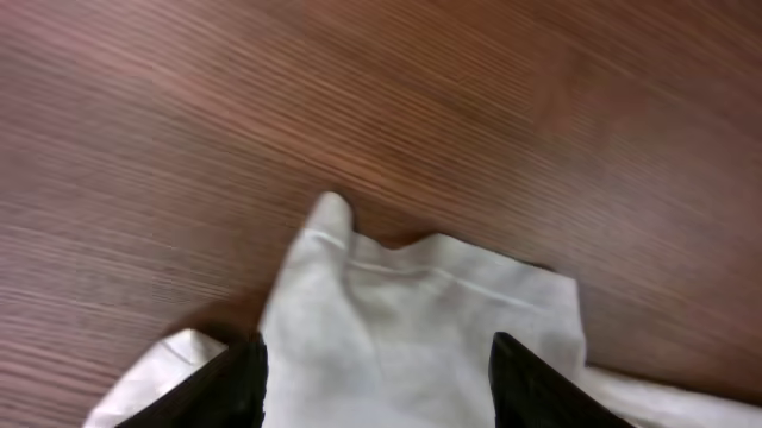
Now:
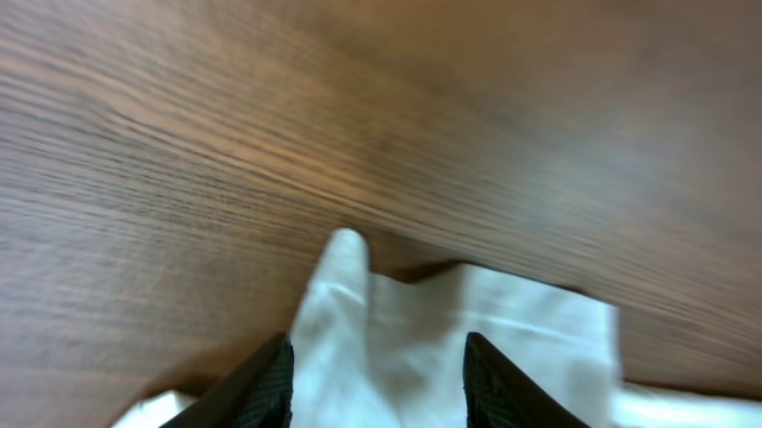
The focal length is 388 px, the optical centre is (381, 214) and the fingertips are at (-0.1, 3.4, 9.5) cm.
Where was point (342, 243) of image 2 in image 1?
[327, 202]
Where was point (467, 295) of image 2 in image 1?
[441, 259]
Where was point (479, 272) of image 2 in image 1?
[452, 242]
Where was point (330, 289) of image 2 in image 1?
[315, 235]
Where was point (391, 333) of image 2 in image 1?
[369, 276]
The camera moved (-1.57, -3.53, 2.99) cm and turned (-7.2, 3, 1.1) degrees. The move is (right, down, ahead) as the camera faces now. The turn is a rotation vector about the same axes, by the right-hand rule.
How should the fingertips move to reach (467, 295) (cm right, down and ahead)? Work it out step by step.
Same point in image 1: (441, 259)
Lens distortion: small
Without the rotation = (441, 259) rotated by (7.2, -3, -1.1) degrees = (420, 209)
Disparity in y = 209 − 295 = -86 px
Pixels from centre = 209 − 214 = -5 px
Depth = (focal length × move down − pixels from centre × move ahead) ÷ disparity = (388 × (-3.53) − (-5) × 2.99) ÷ (-86) = (-1369.64 − (-14.95)) ÷ (-86) = -1354.69 ÷ (-86) = 15.8 cm
Right of the camera = (x − centre x) × depth ÷ focal length = (467 − 381) × 15.8 ÷ 388 = 3.5 cm
Down from the camera = (y − centre y) × depth ÷ focal length = (295 − 214) × 15.8 ÷ 388 = 3.3 cm
Offset = (right, down, depth) − fingertips = (3.5, 3.3, 15.8) − (-0.1, 3.4, 9.5) = (3.6, -0.1, 6.3) cm
Would closing now pinch that exact spot? no
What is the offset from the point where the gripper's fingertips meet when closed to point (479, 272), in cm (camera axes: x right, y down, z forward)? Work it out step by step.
Same point in image 1: (452, 242)
Lens distortion: small
Without the rotation = (452, 242) rotated by (7.2, -3, -1.1) degrees = (431, 192)
Disparity in y = 192 − 272 = -80 px
Pixels from centre = 192 − 214 = -22 px
Depth = (focal length × move down − pixels from centre × move ahead) ÷ disparity = (388 × (-3.53) − (-22) × 2.99) ÷ (-80) = (-1369.64 − (-65.78)) ÷ (-80) = -1303.86 ÷ (-80) = 16.3 cm
Right of the camera = (x − centre x) × depth ÷ focal length = (479 − 381) × 16.3 ÷ 388 = 4.1 cm
Down from the camera = (y − centre y) × depth ÷ focal length = (272 − 214) × 16.3 ÷ 388 = 2.4 cm
Offset = (right, down, depth) − fingertips = (4.1, 2.4, 16.3) − (-0.1, 3.4, 9.5) = (4.2, -1.0, 6.8) cm
Would closing now pinch that exact spot? no
